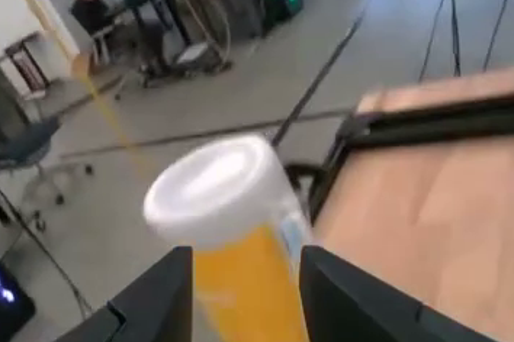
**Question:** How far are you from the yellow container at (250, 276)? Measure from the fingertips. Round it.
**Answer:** 9 inches

